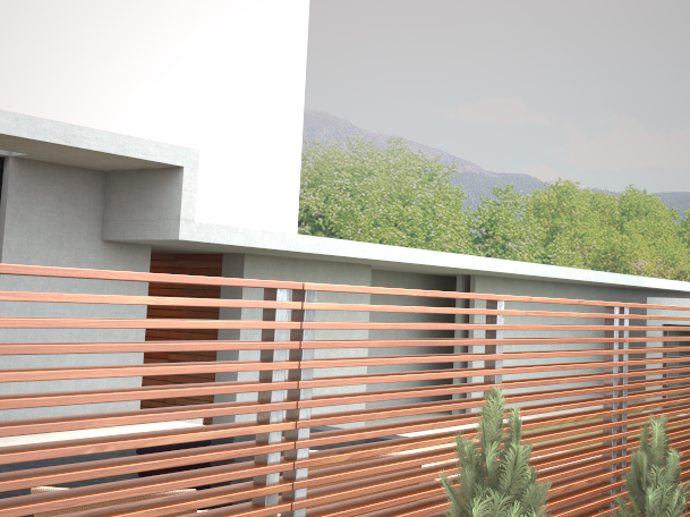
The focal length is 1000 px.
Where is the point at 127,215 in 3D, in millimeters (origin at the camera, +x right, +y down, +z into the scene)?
(-2829, -563, 13308)

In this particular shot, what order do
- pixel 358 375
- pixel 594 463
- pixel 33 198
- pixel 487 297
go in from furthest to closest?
pixel 33 198 → pixel 594 463 → pixel 487 297 → pixel 358 375

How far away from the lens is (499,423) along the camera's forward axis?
4219 mm

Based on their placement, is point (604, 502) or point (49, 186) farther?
point (49, 186)

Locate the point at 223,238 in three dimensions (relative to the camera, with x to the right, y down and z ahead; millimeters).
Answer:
(-1580, -266, 13287)

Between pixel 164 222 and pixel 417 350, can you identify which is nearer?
pixel 164 222

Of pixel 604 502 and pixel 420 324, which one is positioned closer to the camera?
pixel 420 324

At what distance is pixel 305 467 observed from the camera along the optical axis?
446cm

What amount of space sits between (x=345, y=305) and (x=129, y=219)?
9.09 metres

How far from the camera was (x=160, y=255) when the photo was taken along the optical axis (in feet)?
57.2

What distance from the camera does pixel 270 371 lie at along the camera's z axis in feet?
14.3

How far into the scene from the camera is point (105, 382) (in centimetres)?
1373

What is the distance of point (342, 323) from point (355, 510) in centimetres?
87

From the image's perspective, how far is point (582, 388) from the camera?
685cm

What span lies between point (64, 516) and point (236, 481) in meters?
5.91

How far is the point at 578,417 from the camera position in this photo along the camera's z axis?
6.65 meters

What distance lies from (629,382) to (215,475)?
4.43m

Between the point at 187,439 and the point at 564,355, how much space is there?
10.7ft

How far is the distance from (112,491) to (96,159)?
30.4ft

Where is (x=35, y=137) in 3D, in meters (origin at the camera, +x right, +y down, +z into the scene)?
(-3.34, -1.31, 11.04)

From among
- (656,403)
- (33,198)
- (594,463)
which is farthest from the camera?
(33,198)

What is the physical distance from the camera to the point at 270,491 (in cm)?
428

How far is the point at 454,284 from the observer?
23382 millimetres
